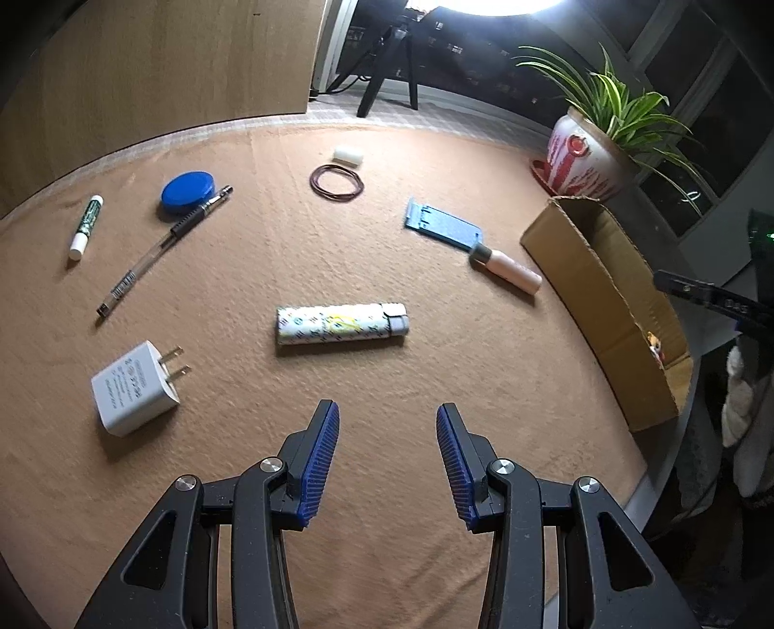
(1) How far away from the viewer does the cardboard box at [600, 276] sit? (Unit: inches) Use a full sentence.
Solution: Looking through the camera, the cardboard box at [600, 276] is about 8.6 inches away.
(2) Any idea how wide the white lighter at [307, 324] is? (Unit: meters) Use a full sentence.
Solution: The true width of the white lighter at [307, 324] is 0.022 meters.
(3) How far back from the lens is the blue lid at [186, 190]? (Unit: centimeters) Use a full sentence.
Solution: The distance between the lens and the blue lid at [186, 190] is 18.5 centimeters.
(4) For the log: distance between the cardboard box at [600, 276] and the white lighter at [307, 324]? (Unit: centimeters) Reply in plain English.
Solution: Straight-line distance, the cardboard box at [600, 276] to the white lighter at [307, 324]: 25.0 centimeters.
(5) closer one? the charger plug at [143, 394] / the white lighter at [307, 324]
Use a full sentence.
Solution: Between the charger plug at [143, 394] and the white lighter at [307, 324], the lens is nearest to the charger plug.
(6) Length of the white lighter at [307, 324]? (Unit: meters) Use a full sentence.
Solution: The estimated length of the white lighter at [307, 324] is 0.081 meters.
